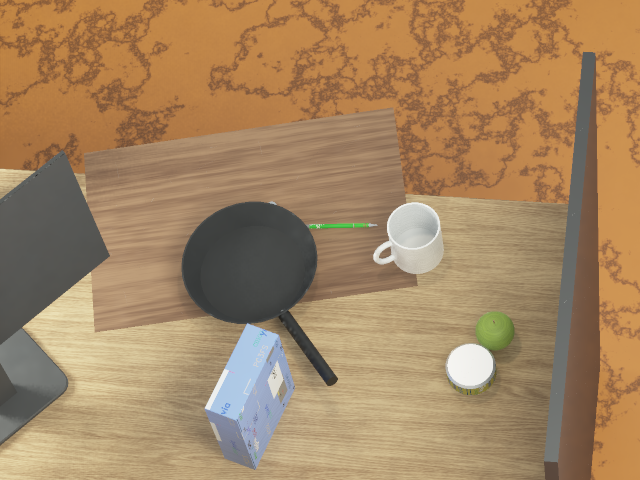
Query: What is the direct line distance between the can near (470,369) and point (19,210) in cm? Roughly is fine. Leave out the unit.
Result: 81
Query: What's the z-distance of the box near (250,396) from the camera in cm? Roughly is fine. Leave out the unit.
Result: 362
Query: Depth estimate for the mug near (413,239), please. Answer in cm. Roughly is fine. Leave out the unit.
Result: 394
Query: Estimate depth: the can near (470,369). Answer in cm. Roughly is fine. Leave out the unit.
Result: 378
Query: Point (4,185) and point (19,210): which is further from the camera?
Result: point (4,185)
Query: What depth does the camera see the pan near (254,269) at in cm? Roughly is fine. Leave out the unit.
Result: 395
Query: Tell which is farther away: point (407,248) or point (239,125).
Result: point (239,125)
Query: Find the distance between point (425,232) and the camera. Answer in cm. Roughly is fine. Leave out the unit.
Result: 395
